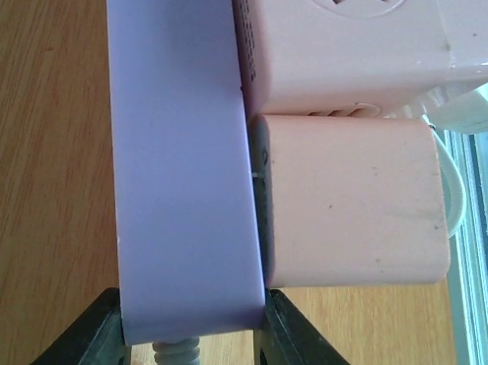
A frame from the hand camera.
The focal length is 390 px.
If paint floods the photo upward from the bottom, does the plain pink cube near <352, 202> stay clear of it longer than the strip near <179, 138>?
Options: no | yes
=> no
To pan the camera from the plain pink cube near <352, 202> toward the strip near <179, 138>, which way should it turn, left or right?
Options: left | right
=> left
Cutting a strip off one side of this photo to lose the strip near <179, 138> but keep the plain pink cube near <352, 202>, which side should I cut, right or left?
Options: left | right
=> left
